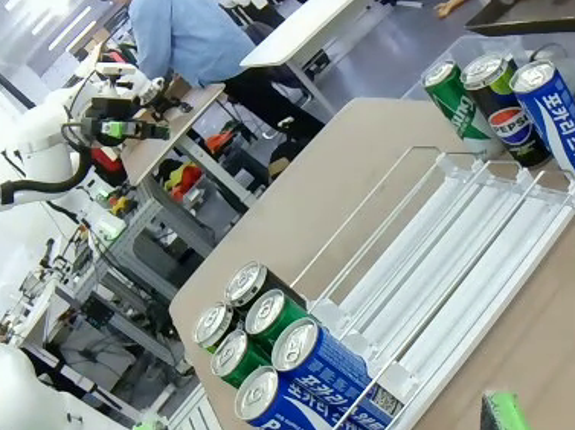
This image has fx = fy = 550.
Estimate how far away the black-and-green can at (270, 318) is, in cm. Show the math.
Actual size ≈ 5.3 cm
Opposite edges: (251, 337), (292, 299)
Size in pixels = √((292 - 251)² + (337 - 299)²) = 56 px
Distance = focal length · actual size / size in pixels = 550 · 5.3 / 56 = 52.1 cm
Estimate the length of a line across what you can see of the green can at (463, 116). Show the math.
Actual size ≈ 13.3 cm
Opposite edges: (435, 65), (486, 157)
Size in pixels = √((486 - 435)² + (157 - 65)²) = 105 px
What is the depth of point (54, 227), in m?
3.04
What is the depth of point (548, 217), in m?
0.56
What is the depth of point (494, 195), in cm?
63.6
